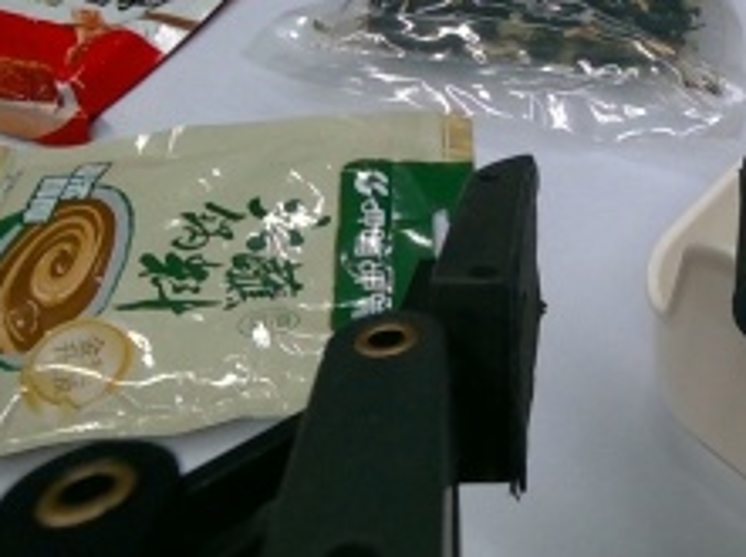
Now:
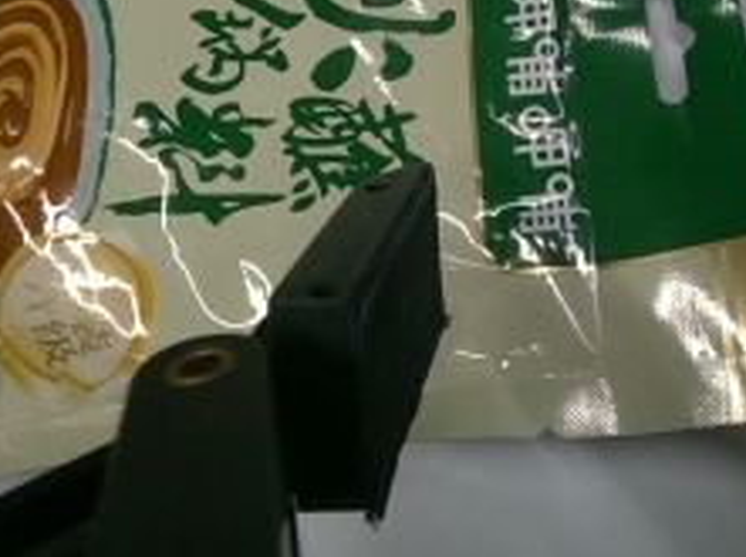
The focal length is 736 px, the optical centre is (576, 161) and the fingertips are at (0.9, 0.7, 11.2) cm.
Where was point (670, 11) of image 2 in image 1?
[445, 219]
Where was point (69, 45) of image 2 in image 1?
[104, 227]
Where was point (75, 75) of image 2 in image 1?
[106, 242]
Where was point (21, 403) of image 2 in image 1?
[29, 421]
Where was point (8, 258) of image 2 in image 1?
[44, 334]
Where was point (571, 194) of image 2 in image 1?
[383, 303]
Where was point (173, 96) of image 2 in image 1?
[165, 251]
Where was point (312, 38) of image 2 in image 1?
[249, 226]
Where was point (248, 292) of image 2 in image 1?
[189, 350]
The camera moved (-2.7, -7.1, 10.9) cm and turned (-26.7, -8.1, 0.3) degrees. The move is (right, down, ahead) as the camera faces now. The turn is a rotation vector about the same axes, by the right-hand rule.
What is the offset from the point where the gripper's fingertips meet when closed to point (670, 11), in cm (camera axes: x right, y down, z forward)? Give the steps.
Match in image 1: (445, 219)
Lens distortion: small
With the camera's turn undone = (445, 219) rotated by (26.7, 8.1, -0.3) degrees = (546, -137)
Disparity in y = -137 - 11 = -148 px
Pixels from centre = -137 - 161 = -298 px
Depth = (focal length * move down - pixels from centre * move ahead) / disparity = (736 * (-7.1) - (-298) * 10.9) / (-148) = (-5225.6 - (-3248.2)) / (-148) = -1977.4 / (-148) = 13.4 cm
Right of the camera = (x - centre x) * depth / focal length = (670 - 576) * 13.4 / 736 = 1.7 cm
Down from the camera = (y - centre y) * depth / focal length = (11 - 161) * 13.4 / 736 = -2.7 cm
From the fingertips = (right, down, depth) - fingertips = (1.7, -2.7, 13.4) - (0.9, 0.7, 11.2) = (0.8, -3.4, 2.2) cm
Would the fingertips close on that exact spot? no
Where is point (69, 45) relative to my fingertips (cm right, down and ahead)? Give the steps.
Match in image 1: (104, 227)
Lens distortion: small
With the camera's turn undone = (104, 227) rotated by (26.7, 8.1, -0.3) degrees = (214, -119)
Disparity in y = -119 - 45 = -164 px
Pixels from centre = -119 - 161 = -280 px
Depth = (focal length * move down - pixels from centre * move ahead) / disparity = (736 * (-7.1) - (-280) * 10.9) / (-164) = (-5225.6 - (-3052)) / (-164) = -2173.6 / (-164) = 13.3 cm
Right of the camera = (x - centre x) * depth / focal length = (69 - 576) * 13.3 / 736 = -9.2 cm
Down from the camera = (y - centre y) * depth / focal length = (45 - 161) * 13.3 / 736 = -2.1 cm
From the fingertips = (right, down, depth) - fingertips = (-9.2, -2.1, 13.3) - (0.9, 0.7, 11.2) = (-10.1, -2.8, 2.1) cm
Would the fingertips close on that exact spot? no
